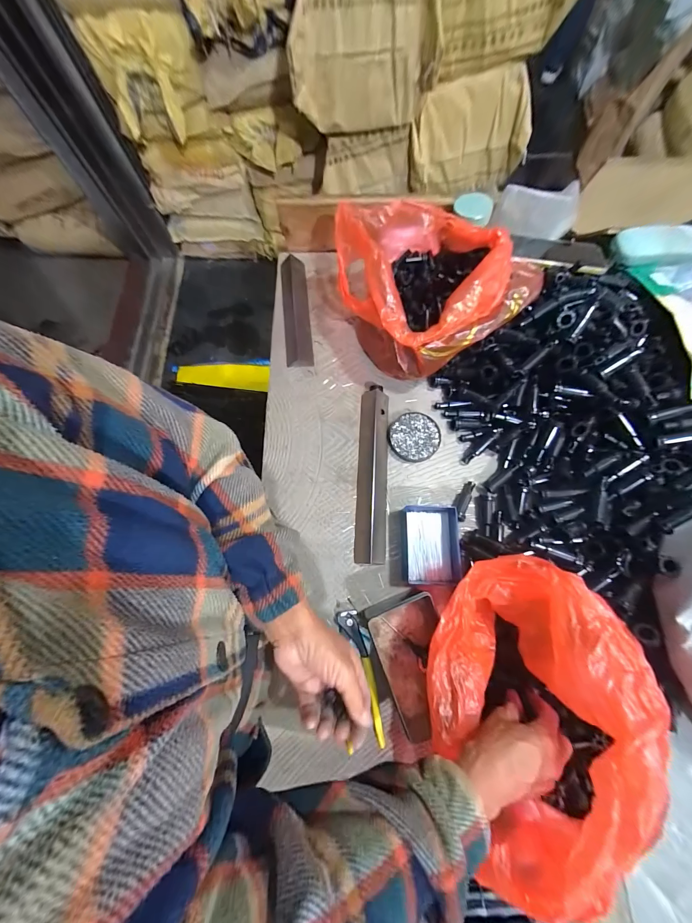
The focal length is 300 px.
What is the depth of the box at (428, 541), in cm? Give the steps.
Edge pixels: (432, 506), (432, 585)
Real span ≈ 11.8 cm
Span in pixels = 585 - 506 = 79 px
Distance from the camera = focal length * real span / span in pixels = 300 * 11.8 / 79 = 44.8 cm
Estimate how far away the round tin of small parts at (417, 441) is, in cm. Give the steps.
Edge pixels: (387, 437), (441, 437)
Real span ≈ 9.1 cm
Span in pixels = 441 - 387 = 54 px
Distance from the camera = focal length * real span / span in pixels = 300 * 9.1 / 54 = 50.6 cm
